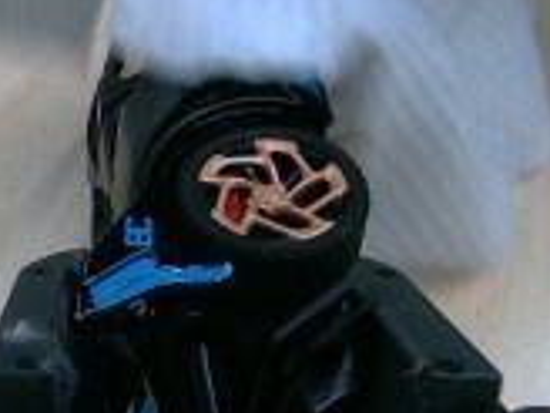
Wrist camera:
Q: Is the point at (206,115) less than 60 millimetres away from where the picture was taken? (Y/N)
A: N
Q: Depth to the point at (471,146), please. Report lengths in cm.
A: About 14.5 centimetres
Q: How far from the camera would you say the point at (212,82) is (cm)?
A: About 9.5 centimetres
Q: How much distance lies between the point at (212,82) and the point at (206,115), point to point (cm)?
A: About 0.7 centimetres
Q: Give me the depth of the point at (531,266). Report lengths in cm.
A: About 16.6 centimetres
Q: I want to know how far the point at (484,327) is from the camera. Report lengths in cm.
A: About 15.4 centimetres
